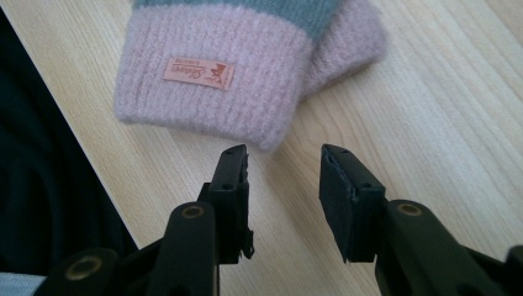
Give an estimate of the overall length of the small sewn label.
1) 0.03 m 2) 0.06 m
1)
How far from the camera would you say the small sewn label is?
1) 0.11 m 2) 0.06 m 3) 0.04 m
1)
